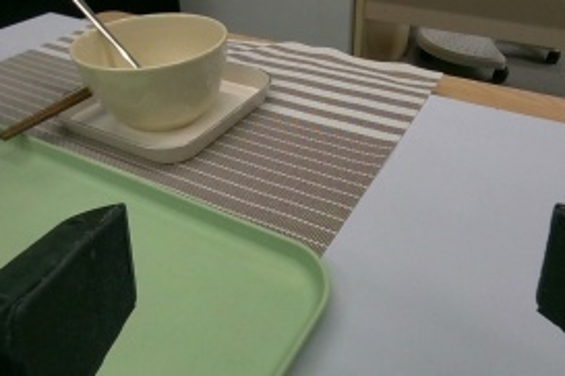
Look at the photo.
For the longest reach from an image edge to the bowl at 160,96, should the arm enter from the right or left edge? right
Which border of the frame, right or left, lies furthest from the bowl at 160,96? right
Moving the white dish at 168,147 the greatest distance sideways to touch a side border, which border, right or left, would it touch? right
